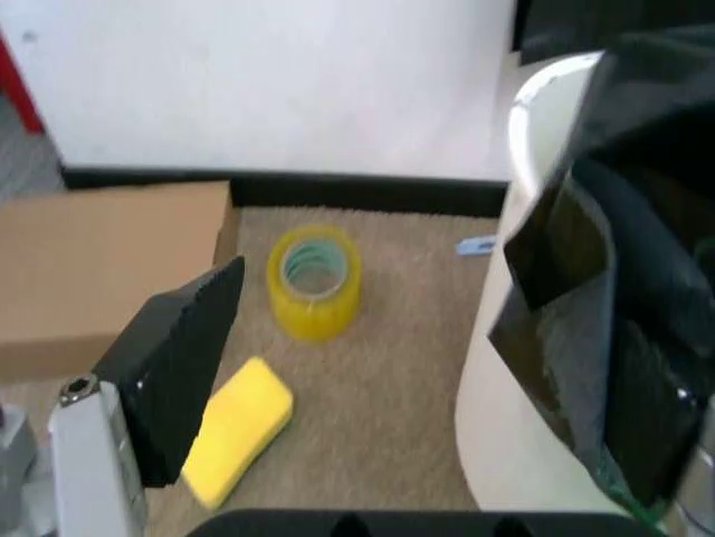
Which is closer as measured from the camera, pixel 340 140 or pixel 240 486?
pixel 240 486

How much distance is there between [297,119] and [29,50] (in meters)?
0.342

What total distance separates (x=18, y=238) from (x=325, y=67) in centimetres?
41.7

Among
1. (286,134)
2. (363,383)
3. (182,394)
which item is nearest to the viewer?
(182,394)

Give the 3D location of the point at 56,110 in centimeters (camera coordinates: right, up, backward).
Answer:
(-42.1, 17.1, -49.8)

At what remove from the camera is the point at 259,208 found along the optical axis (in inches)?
22.80

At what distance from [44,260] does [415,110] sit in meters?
0.489

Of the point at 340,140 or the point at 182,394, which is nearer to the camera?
the point at 182,394

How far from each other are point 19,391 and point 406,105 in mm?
531

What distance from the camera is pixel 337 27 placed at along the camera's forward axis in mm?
441

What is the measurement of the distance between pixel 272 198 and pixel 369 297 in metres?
0.201

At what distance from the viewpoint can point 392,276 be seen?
52.3cm

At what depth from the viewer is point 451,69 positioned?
469 mm

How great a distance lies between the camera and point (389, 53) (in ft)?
1.501

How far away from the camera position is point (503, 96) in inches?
19.24

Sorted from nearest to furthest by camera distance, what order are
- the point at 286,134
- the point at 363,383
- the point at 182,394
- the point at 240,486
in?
the point at 182,394 < the point at 240,486 < the point at 363,383 < the point at 286,134

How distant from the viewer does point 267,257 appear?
1.733 feet

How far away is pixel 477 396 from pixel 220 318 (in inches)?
11.06

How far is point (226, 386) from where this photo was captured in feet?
1.268

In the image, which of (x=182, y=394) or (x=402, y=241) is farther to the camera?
(x=402, y=241)

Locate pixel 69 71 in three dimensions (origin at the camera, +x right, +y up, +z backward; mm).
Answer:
(-378, 200, -468)

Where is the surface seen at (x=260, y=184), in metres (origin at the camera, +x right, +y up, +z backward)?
(-0.149, 0.104, -0.559)

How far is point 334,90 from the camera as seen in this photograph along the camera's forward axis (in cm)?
48.5
